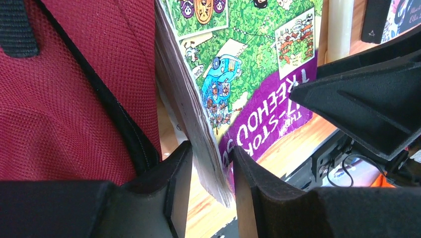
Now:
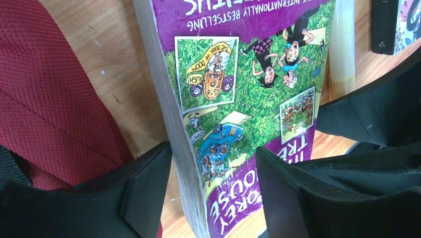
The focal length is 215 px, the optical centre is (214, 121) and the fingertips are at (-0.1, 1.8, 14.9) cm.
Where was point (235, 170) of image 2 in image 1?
[238, 113]
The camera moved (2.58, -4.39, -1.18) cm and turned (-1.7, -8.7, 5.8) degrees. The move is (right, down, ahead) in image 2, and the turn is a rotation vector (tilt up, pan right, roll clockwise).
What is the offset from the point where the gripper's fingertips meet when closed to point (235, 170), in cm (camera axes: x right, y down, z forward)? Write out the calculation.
In image 1: (238, 113)
Lens distortion: small
Without the rotation = (238, 113) rotated by (1.7, 8.7, -5.8) degrees = (271, 102)
Disparity in y = 102 - 170 = -68 px
Pixels from centre = 102 - 121 = -19 px
Depth = (focal length · move down - pixels from centre · move ahead) / disparity = (215 · (-4.39) - (-19) · (-1.18)) / (-68) = (-943.85 - 22.42) / (-68) = -966.27 / (-68) = 14.2 cm
Right of the camera = (x - centre x) · depth / focal length = (235 - 214) · 14.2 / 215 = 1.4 cm
Down from the camera = (y - centre y) · depth / focal length = (170 - 121) · 14.2 / 215 = 3.2 cm
Offset = (right, down, depth) - fingertips = (1.4, 3.2, 14.2) - (-0.1, 1.8, 14.9) = (1.5, 1.4, -0.7) cm
Between the fingers? yes
